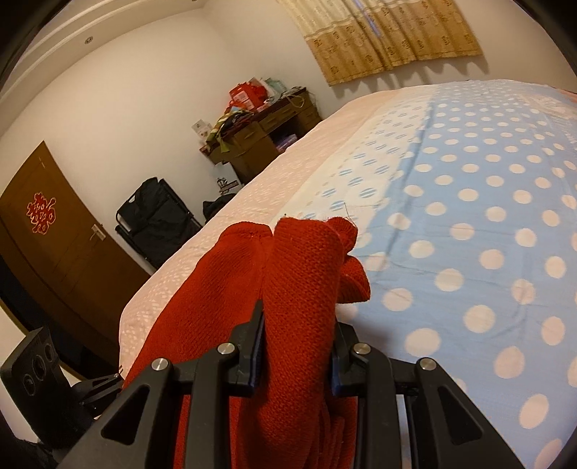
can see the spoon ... 0
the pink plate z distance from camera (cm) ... no pink plate visible
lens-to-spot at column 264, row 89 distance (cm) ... 203.8
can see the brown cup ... 0
